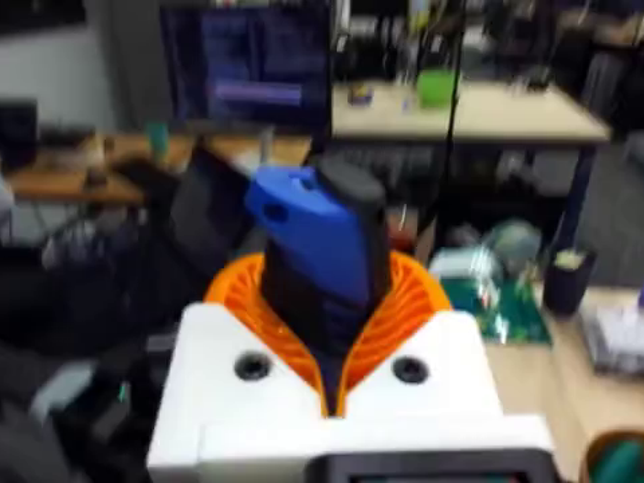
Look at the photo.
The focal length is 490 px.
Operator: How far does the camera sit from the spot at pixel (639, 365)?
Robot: 67 cm.
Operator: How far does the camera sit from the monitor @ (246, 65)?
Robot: 149 cm.
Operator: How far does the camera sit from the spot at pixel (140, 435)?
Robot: 38 cm.
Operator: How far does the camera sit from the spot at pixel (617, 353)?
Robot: 68 cm.
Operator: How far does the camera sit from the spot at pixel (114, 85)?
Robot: 335 cm.
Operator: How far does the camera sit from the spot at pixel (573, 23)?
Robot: 470 cm.
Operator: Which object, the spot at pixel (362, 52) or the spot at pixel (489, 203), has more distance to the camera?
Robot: The spot at pixel (362, 52) lies farther out.
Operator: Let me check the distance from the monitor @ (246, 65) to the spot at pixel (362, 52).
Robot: My estimate is 184 cm.
